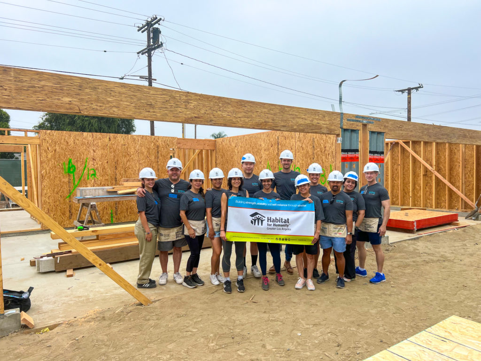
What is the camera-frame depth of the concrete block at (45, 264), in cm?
564.5
